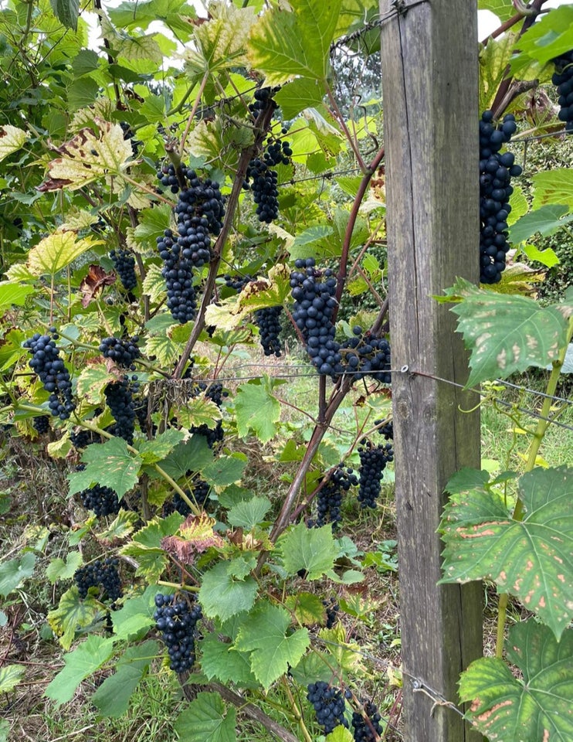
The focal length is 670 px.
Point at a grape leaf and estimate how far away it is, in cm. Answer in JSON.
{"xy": [270, 642], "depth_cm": 86.6}
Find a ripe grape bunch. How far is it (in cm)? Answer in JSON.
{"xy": [495, 194], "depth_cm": 71.3}
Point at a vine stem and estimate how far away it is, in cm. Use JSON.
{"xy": [225, 235], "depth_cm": 101.7}
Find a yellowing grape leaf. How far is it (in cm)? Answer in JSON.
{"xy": [89, 158], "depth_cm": 92.1}
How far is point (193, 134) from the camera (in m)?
0.985
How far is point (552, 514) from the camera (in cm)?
64.5
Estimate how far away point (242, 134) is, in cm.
99.8
